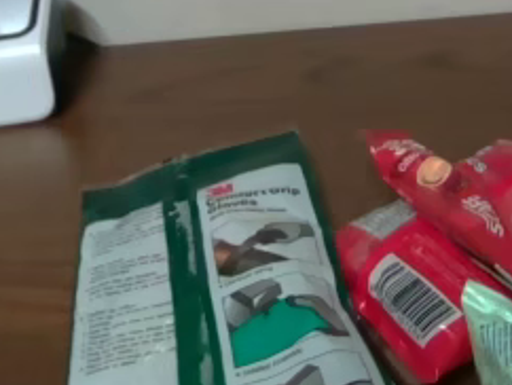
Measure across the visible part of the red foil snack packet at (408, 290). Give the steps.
True span ≈ 5.0 cm
Edge pixels: (375, 328), (452, 241)
Span in pixels = sqrt((452 - 375)^2 + (328 - 241)^2) = 116 px
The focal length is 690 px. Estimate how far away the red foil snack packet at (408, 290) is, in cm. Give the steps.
Distance from the camera = focal length * true span / span in pixels = 690 * 5.0 / 116 = 29.7 cm
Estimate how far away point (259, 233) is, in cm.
33.4
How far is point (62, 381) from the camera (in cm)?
31.0
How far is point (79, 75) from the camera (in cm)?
59.2
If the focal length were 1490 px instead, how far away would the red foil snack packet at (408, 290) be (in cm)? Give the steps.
Distance from the camera = focal length * true span / span in pixels = 1490 * 5.0 / 116 = 64.2 cm
